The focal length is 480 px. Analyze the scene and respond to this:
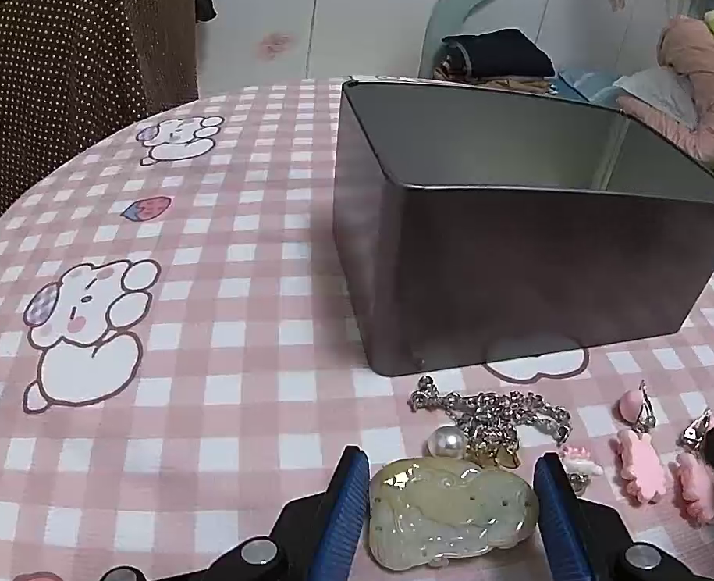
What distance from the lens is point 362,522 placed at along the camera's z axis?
0.113 m

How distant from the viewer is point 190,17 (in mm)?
877

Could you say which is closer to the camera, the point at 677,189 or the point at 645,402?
the point at 645,402

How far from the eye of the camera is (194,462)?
0.415 ft

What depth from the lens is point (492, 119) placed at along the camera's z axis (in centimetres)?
19.8

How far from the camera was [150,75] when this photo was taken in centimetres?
68.1

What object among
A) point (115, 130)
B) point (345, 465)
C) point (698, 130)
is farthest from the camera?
point (698, 130)

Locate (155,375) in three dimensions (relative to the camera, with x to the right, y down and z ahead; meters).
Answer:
(-0.069, 0.026, 0.150)

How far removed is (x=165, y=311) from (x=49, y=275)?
74 mm

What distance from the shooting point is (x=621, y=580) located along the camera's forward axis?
0.058 metres

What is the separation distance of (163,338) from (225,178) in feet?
0.396

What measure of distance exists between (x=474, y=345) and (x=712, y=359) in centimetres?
11.6

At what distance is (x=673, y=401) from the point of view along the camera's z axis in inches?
5.79

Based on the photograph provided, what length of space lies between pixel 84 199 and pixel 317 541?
0.794 feet

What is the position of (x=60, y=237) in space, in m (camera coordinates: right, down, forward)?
(-0.154, -0.031, 0.212)

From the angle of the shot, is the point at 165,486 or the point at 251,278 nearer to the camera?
the point at 165,486

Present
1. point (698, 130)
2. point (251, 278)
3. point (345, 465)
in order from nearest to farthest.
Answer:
point (345, 465) < point (251, 278) < point (698, 130)

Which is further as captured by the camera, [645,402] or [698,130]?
[698,130]

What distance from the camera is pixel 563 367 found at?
0.523ft

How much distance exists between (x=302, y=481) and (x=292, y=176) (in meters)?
0.177

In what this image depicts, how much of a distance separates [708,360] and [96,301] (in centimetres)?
25.9

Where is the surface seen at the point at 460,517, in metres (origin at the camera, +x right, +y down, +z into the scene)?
(0.024, 0.056, 0.108)

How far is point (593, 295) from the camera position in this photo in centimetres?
14.8
